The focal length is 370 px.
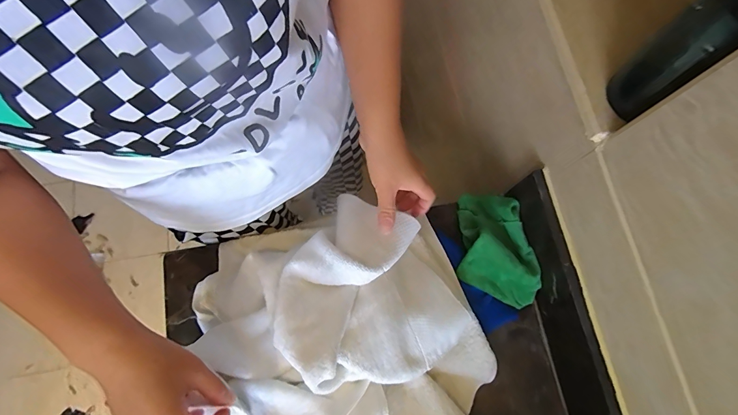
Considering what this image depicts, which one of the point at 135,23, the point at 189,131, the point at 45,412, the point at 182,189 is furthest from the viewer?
the point at 45,412

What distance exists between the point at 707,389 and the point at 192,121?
1.457 feet

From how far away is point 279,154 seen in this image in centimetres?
34.5

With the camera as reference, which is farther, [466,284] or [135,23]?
[466,284]

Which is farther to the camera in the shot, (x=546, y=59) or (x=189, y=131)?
(x=546, y=59)

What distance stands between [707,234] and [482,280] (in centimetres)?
25.6

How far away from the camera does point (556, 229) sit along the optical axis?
0.446 m

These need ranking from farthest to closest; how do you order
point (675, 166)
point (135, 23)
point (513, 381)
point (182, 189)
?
point (513, 381)
point (182, 189)
point (675, 166)
point (135, 23)

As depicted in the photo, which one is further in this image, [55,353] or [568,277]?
[55,353]

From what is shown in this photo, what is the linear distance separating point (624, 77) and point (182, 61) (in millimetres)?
387

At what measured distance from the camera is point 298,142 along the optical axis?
0.352m

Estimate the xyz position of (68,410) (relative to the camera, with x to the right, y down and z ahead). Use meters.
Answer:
(-0.856, 0.577, 1.053)

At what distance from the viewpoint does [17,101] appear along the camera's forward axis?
161mm

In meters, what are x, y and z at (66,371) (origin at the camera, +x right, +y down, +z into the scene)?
(-0.897, 0.487, 1.096)

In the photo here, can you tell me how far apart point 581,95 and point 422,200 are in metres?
0.198

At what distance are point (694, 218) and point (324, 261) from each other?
0.324 m

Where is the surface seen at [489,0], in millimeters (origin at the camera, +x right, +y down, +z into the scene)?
(169, -291, 519)

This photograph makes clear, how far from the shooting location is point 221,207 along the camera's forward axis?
37.7cm

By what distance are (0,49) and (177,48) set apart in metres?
0.066

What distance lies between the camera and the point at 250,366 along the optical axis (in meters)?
0.416

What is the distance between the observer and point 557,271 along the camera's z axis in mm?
454

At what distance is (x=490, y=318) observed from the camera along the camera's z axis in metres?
0.490

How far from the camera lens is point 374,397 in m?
0.402
